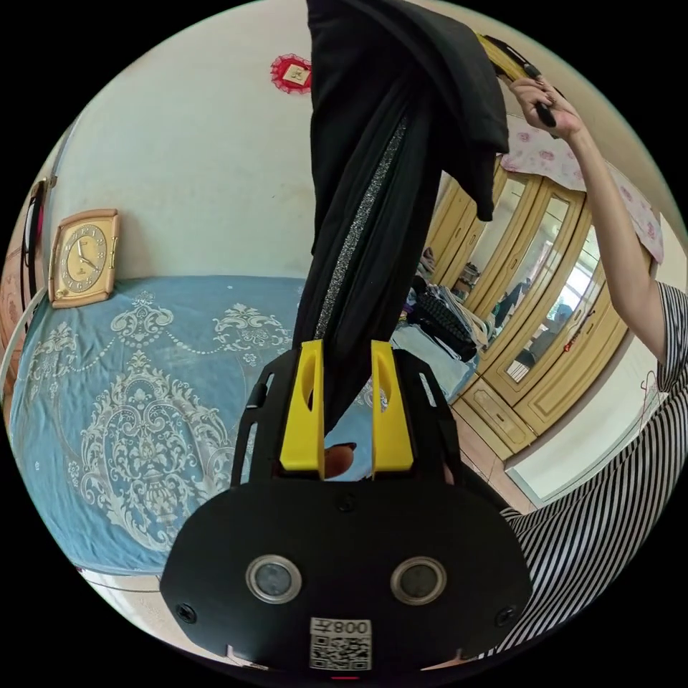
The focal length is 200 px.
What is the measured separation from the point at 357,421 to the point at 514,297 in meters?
1.523

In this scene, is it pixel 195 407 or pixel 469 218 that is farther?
pixel 469 218

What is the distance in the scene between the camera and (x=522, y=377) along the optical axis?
1.220 m

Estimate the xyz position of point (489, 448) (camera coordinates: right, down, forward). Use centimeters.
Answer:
(132.9, 92.7, 147.7)

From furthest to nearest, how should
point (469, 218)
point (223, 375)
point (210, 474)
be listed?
1. point (469, 218)
2. point (223, 375)
3. point (210, 474)

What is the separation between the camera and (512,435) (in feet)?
4.307

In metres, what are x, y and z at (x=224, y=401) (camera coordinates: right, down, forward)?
(-0.295, 0.125, 0.426)

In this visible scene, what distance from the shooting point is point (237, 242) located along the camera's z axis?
2.682ft

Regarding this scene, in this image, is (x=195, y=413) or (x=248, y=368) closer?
(x=195, y=413)

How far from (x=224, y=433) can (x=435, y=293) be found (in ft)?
3.999

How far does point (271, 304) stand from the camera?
83.3 cm

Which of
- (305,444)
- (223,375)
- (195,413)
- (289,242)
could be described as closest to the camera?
(305,444)

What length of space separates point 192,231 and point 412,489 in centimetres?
108.0

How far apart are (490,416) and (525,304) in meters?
0.979

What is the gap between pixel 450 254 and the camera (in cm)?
142.7

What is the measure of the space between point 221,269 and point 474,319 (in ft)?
4.730

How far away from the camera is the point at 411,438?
69 mm

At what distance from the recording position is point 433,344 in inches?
38.59

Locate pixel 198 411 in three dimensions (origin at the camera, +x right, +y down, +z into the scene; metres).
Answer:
(-0.339, 0.140, 0.376)

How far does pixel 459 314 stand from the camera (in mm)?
1028

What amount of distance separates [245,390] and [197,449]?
195 millimetres

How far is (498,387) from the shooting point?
4.526ft

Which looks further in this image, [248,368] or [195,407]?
[248,368]
